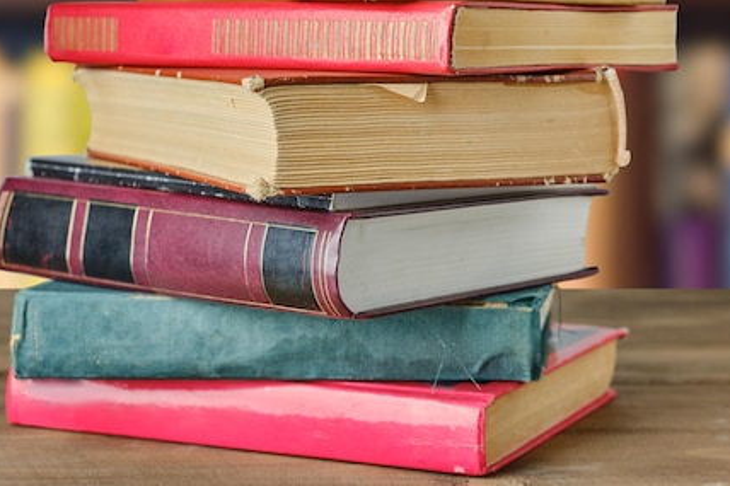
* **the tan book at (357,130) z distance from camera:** 0.852 m.
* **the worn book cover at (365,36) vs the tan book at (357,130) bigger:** The worn book cover.
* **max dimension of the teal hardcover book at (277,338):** 0.202 m.
